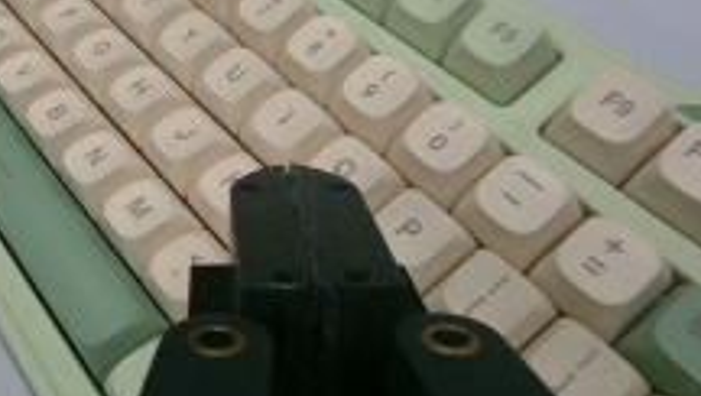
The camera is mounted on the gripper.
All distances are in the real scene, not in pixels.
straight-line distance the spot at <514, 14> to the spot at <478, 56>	1.2cm
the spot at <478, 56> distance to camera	15.8cm
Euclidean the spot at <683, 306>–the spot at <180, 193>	9.7cm
